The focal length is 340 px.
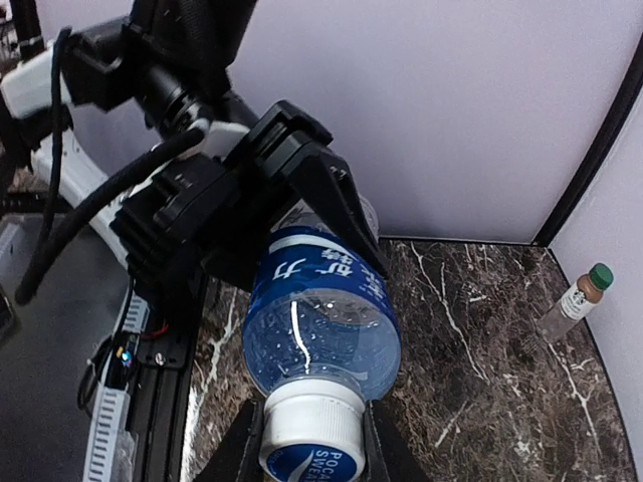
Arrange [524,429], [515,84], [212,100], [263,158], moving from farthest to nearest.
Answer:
1. [515,84]
2. [524,429]
3. [212,100]
4. [263,158]

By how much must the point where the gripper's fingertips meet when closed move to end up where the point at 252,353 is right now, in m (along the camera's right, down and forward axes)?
(-0.022, -0.012, 0.024)

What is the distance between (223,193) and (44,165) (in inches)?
13.65

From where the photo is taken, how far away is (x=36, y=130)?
0.973 ft

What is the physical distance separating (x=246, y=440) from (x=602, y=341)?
739mm

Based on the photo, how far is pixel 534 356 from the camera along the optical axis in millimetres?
468

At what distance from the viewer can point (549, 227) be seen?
66.4 centimetres

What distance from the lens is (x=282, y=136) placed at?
0.158 metres

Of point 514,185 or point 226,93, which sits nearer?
point 226,93

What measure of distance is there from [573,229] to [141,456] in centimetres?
88.1

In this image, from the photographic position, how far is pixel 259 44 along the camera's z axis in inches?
16.14

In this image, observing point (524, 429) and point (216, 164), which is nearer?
point (216, 164)

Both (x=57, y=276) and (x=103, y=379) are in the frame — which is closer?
(x=103, y=379)

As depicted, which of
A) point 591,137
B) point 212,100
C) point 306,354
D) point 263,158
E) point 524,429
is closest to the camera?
point 306,354

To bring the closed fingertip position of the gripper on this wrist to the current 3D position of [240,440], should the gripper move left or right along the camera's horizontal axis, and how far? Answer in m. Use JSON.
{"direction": "left", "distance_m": 0.017}

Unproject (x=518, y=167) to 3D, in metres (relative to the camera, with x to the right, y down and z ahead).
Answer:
(0.394, -0.142, 0.565)

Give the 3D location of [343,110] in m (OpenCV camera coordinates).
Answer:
(0.046, -0.196, 0.489)

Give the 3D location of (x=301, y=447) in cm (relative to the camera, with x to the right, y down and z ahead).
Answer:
(-0.2, 4.9, 7.3)

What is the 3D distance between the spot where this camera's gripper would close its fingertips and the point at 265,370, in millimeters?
27

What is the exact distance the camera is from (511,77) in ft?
1.437

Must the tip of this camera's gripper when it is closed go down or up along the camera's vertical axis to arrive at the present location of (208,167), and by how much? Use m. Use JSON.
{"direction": "up", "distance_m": 0.079}

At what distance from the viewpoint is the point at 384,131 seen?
1.691 ft

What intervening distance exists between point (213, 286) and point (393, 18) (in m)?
0.471

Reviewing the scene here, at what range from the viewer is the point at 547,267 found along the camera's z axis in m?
0.611

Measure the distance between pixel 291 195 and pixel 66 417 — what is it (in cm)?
44.0

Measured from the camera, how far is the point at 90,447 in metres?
0.318

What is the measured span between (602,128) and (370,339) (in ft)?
2.322
